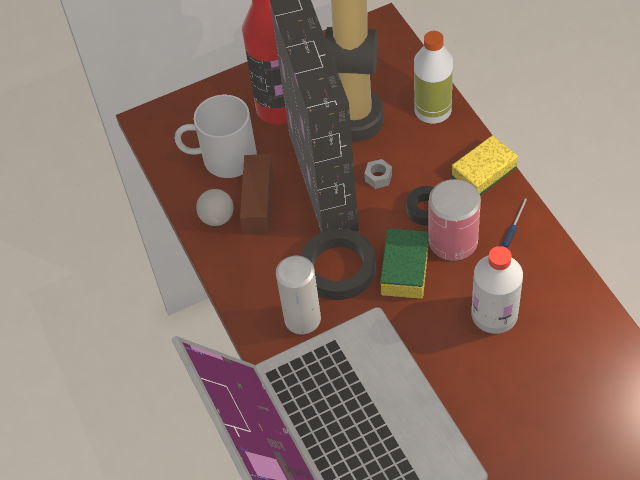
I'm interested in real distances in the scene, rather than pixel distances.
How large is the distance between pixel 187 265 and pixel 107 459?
17.64 inches

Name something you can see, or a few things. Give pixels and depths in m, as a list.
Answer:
- ball (214, 207): 1.817 m
- mug (221, 122): 1.926 m

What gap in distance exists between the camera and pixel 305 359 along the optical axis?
5.586 ft

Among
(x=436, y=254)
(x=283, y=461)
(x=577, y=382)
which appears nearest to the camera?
(x=283, y=461)

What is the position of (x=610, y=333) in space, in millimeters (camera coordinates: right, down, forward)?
(411, 132, 1706)

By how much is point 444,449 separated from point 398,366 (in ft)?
0.458

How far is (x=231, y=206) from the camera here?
72.25 inches

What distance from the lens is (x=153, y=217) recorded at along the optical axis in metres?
2.460

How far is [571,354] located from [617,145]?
4.450ft

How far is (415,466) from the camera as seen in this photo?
160.1 cm

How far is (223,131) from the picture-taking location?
1.945 meters

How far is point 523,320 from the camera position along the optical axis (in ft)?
5.669

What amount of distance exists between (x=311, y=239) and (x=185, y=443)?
0.921 m

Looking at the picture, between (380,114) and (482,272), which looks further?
(380,114)

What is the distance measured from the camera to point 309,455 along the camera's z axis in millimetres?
1620

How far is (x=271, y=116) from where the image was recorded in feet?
6.407

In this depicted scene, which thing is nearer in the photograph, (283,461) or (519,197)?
(283,461)

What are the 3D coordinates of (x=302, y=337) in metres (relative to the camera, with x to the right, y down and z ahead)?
(-0.025, 0.141, 1.738)
